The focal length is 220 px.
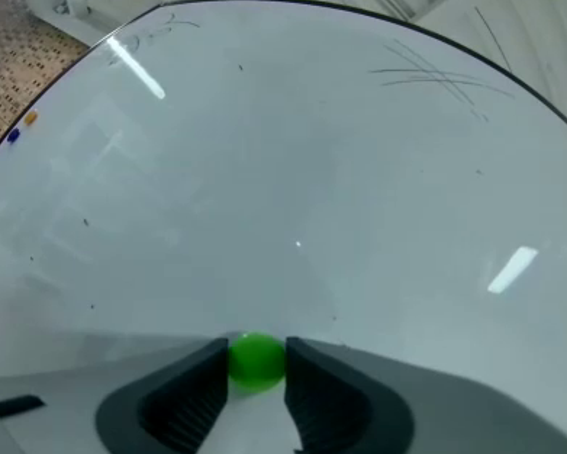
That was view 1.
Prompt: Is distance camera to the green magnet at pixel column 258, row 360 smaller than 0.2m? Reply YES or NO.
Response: YES

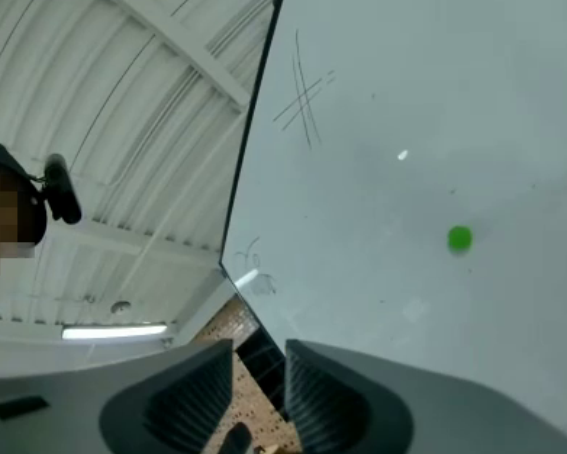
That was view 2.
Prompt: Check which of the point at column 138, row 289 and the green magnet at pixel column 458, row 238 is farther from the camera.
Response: The point at column 138, row 289

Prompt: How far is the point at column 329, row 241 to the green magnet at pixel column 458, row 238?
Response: About 0.212m

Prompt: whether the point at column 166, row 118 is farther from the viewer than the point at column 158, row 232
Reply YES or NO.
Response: NO

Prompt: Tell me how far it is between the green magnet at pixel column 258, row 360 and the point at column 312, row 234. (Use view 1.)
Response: About 0.076m

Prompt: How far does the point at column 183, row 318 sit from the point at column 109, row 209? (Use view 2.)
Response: About 2.280m

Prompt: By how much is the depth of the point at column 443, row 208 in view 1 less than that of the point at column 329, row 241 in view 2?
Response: 0.268m

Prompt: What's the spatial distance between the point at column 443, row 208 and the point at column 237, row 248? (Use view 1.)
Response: About 0.141m

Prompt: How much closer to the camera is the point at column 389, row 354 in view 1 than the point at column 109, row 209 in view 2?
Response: 1.360m

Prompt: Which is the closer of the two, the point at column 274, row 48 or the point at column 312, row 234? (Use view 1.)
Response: The point at column 312, row 234

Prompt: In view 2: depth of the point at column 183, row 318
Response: About 3.087m

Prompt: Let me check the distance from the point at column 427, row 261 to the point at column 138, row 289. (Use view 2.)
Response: About 2.717m

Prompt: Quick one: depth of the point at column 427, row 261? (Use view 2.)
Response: About 0.282m

